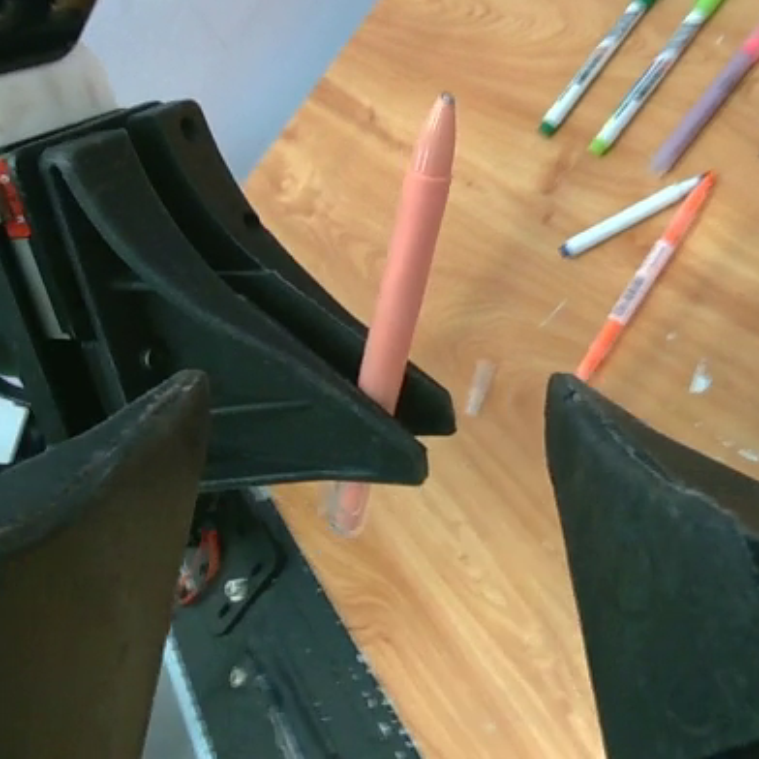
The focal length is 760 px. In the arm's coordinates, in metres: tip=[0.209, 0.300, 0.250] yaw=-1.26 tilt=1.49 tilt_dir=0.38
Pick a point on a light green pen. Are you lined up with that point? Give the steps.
Light green pen: pixel (670, 51)
Spot straight below the gripper: (731, 599)
Gap right in the image ≈ 0.044 m, after correcting for the viewing angle (in raw pixels, the point is left of the landing spot)
Gap up in the image ≈ 0.297 m
Image right, in the arm's axes = (cos(yaw), sin(yaw)) = (cos(-1.26), sin(-1.26)) = (0.306, -0.952)
Image up, in the arm's axes = (-sin(yaw), cos(yaw)) = (0.952, 0.306)
Move = gap right · image right + gap up · image up = 0.044 · (0.306, -0.952) + 0.297 · (0.952, 0.306) = (0.296, 0.049) m
Target = tip + move = (0.209, 0.300) + (0.296, 0.049) = (0.505, 0.349) m
Distance to move = √(0.296² + 0.049²) = 0.300 m
Lined up (within 0.02 m)? 0.300 ≥ 0.02, so no
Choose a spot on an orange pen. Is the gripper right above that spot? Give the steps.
Orange pen: pixel (651, 273)
Spot straight below the gripper: (731, 599)
Gap right in the image ≈ 0.001 m
Gap up in the image ≈ 0.157 m
Image right, in the arm's axes = (cos(yaw), sin(yaw)) = (cos(-1.26), sin(-1.26)) = (0.306, -0.952)
Image up, in the arm's axes = (-sin(yaw), cos(yaw)) = (0.952, 0.306)
Move = gap right · image right + gap up · image up = 0.001 · (0.306, -0.952) + 0.157 · (0.952, 0.306) = (0.150, 0.047) m
Target = tip + move = (0.209, 0.300) + (0.150, 0.047) = (0.359, 0.347) m
Distance to move = √(0.150² + 0.047²) = 0.157 m
Lined up (within 0.02 m)? 0.157 ≥ 0.02, so no
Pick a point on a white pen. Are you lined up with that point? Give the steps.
White pen: pixel (632, 217)
Spot straight below the gripper: (731, 599)
Gap right in the image ≈ -0.002 m
Gap up in the image ≈ 0.196 m
Image right, in the arm's axes = (cos(yaw), sin(yaw)) = (cos(-1.26), sin(-1.26)) = (0.306, -0.952)
Image up, in the arm's axes = (-sin(yaw), cos(yaw)) = (0.952, 0.306)
Move = gap right · image right + gap up · image up = -0.002 · (0.306, -0.952) + 0.196 · (0.952, 0.306) = (0.186, 0.062) m
Target = tip + move = (0.209, 0.300) + (0.186, 0.062) = (0.395, 0.362) m
Distance to move = √(0.186² + 0.062²) = 0.196 m
Lined up (within 0.02 m)? 0.196 ≥ 0.02, so no
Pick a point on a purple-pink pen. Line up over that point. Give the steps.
Purple-pink pen: pixel (723, 78)
Spot straight below the gripper: (731, 599)
Gap right in the image ≈ 0.065 m
Gap up in the image ≈ 0.257 m
Image right, in the arm's axes = (cos(yaw), sin(yaw)) = (cos(-1.26), sin(-1.26)) = (0.306, -0.952)
Image up, in the arm's axes = (-sin(yaw), cos(yaw)) = (0.952, 0.306)
Move = gap right · image right + gap up · image up = 0.065 · (0.306, -0.952) + 0.257 · (0.952, 0.306) = (0.265, 0.017) m
Target = tip + move = (0.209, 0.300) + (0.265, 0.017) = (0.474, 0.317) m
Distance to move = √(0.265² + 0.017²) = 0.266 m
Already lined up (within 0.02 m)? 0.266 ≥ 0.02, so no
